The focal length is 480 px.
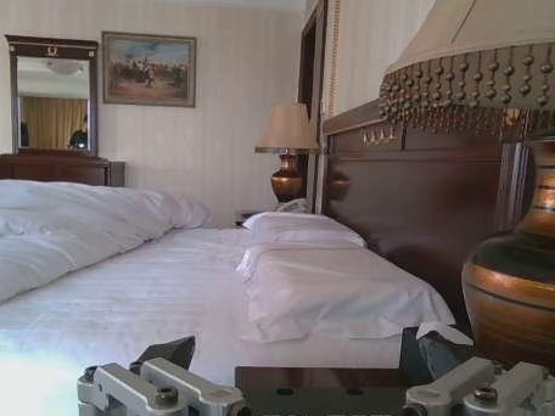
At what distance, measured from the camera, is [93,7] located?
4.19 metres

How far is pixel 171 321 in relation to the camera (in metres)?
1.05

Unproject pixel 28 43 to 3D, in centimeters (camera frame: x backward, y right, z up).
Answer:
(-410.8, -209.2, 138.5)

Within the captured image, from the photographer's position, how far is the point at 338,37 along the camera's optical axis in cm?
278.6

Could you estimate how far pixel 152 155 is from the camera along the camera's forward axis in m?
4.35

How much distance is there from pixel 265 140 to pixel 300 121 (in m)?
0.25

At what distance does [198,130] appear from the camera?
436.7 centimetres

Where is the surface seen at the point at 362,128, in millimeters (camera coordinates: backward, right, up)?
(-1992, 350, 328)

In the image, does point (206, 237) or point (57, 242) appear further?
point (206, 237)

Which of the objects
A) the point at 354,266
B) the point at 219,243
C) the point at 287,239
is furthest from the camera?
the point at 219,243

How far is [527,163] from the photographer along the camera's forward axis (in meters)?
0.85

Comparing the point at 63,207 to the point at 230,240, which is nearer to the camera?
the point at 63,207

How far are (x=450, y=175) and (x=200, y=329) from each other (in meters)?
0.70

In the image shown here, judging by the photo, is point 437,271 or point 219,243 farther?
point 219,243

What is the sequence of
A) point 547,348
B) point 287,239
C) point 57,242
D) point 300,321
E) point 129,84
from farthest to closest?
point 129,84, point 287,239, point 57,242, point 300,321, point 547,348

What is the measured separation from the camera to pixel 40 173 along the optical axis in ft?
12.52

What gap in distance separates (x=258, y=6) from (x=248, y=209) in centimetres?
180.3

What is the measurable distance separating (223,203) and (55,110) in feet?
5.44

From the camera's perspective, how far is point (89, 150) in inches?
166.33

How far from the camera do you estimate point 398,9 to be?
1.76 metres

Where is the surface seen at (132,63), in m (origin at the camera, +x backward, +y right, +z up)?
(-4.248, -1.266, 1.254)

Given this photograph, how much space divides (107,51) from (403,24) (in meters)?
3.25

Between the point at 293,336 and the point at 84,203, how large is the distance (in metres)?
0.94
